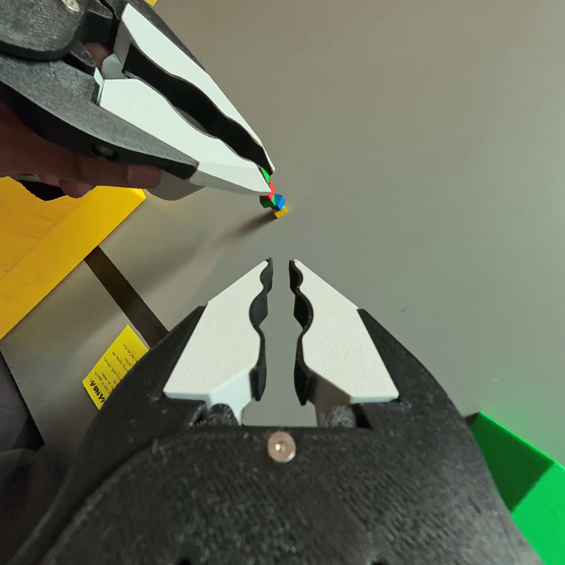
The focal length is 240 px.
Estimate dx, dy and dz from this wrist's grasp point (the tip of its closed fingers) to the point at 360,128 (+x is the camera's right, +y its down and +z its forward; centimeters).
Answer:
(7.0, -12.3, 6.0)

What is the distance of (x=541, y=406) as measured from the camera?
147 millimetres

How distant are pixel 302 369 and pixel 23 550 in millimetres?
62

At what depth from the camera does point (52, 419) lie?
249 millimetres

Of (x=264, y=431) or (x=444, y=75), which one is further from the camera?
(x=444, y=75)

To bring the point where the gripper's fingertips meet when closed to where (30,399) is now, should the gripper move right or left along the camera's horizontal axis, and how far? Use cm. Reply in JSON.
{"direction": "left", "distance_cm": 27.9}

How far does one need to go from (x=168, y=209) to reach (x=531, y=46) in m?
0.342

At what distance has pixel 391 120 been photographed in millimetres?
206

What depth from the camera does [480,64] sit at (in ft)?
0.633

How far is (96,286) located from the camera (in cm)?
26.4

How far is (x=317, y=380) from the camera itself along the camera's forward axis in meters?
0.069

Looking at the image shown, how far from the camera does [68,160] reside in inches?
4.09

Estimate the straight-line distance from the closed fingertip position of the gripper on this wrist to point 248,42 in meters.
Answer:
0.281

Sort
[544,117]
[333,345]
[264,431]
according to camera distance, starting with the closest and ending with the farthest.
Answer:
[264,431], [333,345], [544,117]

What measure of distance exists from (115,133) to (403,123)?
0.709ft

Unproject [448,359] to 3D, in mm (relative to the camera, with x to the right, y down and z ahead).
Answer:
(115, 54, 165)

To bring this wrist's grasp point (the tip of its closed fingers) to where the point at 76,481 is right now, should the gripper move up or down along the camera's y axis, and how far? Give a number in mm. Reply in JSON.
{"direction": "down", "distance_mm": 55}

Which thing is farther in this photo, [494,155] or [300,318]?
[494,155]

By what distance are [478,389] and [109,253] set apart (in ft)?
1.178

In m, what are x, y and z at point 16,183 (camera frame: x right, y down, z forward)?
(-0.201, -0.075, 0.179)

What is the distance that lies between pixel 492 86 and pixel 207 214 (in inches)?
10.36

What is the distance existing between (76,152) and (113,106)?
23mm

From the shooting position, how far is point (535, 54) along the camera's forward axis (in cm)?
18.3

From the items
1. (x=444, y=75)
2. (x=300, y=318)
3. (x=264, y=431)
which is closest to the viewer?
(x=264, y=431)

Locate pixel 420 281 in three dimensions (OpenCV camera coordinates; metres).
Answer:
(0.104, -0.001, 0.178)

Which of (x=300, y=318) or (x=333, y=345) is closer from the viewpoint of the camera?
(x=333, y=345)

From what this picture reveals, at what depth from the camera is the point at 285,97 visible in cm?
24.0
